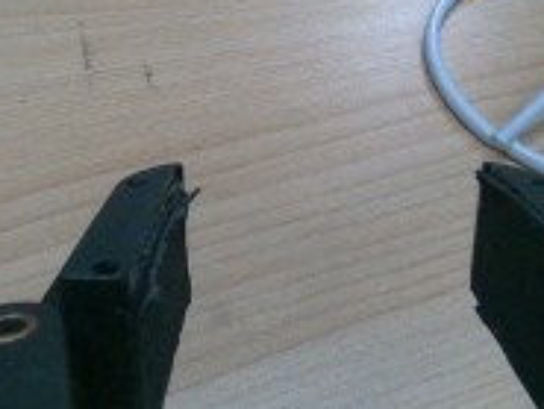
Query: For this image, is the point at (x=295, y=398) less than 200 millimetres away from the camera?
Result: Yes.
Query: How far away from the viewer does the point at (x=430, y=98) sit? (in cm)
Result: 23.0 centimetres.
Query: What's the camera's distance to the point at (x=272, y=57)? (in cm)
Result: 24.1 centimetres.
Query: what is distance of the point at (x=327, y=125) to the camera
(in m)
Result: 0.220 metres.
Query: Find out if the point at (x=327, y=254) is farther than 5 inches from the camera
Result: Yes.
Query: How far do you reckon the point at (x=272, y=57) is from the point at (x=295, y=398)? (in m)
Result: 0.131 metres.
